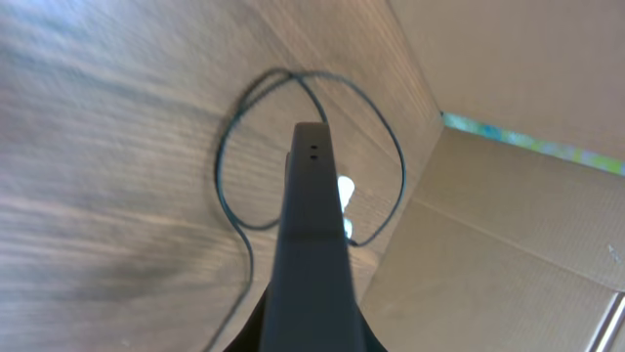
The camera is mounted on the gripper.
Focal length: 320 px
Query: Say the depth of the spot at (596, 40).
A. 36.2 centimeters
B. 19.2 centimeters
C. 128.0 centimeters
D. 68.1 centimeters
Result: A
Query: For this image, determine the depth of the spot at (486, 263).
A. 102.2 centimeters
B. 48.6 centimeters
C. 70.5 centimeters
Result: C
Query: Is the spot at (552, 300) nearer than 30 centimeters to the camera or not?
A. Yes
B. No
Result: B
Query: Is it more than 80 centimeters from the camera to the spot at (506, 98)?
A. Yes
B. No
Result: B
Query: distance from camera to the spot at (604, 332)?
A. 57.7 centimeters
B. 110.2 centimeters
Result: A
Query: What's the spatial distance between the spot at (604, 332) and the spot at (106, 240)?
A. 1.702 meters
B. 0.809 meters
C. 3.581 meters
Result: B
